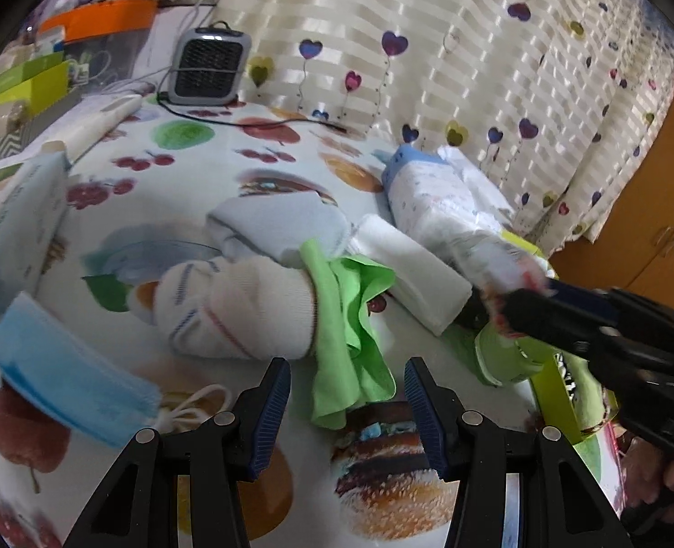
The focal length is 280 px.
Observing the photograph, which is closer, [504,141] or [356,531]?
[356,531]

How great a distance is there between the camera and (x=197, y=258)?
0.545ft

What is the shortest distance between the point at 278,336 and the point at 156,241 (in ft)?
0.392

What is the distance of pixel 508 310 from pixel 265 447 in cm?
10.6

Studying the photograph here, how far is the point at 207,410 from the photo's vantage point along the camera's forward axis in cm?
10.9

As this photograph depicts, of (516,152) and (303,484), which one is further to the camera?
(516,152)

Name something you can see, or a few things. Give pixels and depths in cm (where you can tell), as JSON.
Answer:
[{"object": "rolled white sock", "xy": [242, 310], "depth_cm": 10.7}, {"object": "green cloth", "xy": [351, 342]}]

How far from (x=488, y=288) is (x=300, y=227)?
0.100 metres

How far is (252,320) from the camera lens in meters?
0.109

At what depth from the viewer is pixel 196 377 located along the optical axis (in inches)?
4.67

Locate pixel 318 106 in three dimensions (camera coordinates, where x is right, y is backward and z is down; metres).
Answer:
(-0.043, -0.529, -0.365)

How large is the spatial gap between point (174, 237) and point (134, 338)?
79 mm

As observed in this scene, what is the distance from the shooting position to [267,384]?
94 millimetres

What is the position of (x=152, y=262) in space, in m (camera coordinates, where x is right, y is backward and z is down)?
(-0.118, -0.150, -0.009)

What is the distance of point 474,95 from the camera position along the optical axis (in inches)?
21.13

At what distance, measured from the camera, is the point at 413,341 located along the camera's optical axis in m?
0.187

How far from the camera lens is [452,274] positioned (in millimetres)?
195

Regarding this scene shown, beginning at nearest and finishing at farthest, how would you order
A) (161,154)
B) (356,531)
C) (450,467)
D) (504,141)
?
(450,467) < (356,531) < (161,154) < (504,141)
